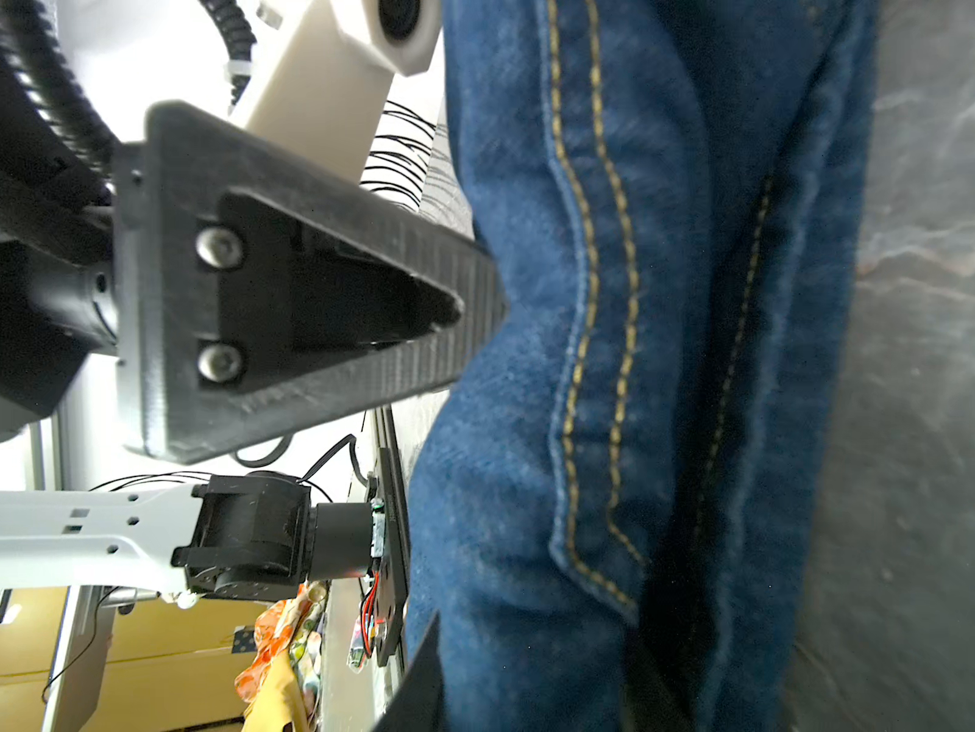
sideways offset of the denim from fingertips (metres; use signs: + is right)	0.02
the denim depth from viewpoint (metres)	0.06
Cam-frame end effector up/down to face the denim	up
